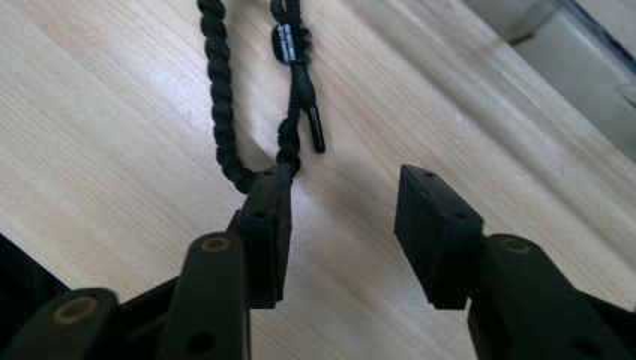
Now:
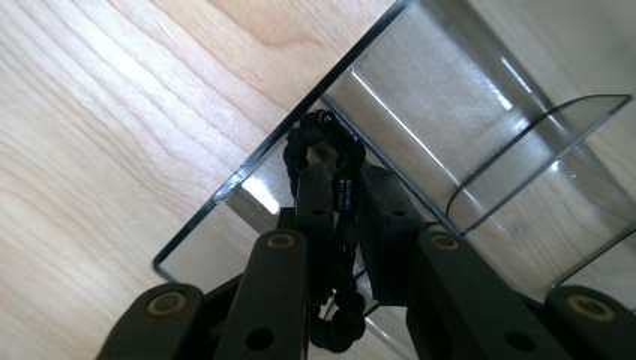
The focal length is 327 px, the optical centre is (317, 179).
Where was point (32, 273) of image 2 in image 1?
[154, 49]
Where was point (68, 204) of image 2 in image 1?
out of view
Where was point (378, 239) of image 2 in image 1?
on the gripper
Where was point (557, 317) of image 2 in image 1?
on the gripper
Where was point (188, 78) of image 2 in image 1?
out of view
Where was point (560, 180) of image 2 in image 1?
out of view
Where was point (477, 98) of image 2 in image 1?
out of view
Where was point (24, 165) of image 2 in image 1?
out of view
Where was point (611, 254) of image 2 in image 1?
out of view
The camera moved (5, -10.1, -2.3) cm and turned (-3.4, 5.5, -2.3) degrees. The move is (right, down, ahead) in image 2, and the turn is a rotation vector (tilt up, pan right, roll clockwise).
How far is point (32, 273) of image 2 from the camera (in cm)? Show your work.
In image 1: (154, 49)
Lens distortion: small
Without the rotation = (154, 49) rotated by (3.4, -5.5, 2.3) degrees = (114, 10)
Disparity in y = 10 − 273 = -263 px
Pixels from centre = 10 − 179 = -169 px
Depth = (focal length × move down − pixels from centre × move ahead) / disparity = (327 × (-10.1) − (-169) × (-2.3)) / (-263) = (-3302.7 − 388.7) / (-263) = -3691.4 / (-263) = 14.0 cm
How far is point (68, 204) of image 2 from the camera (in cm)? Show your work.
In image 1: out of view, so can't triangulate
Depth ≈ 13.0 cm
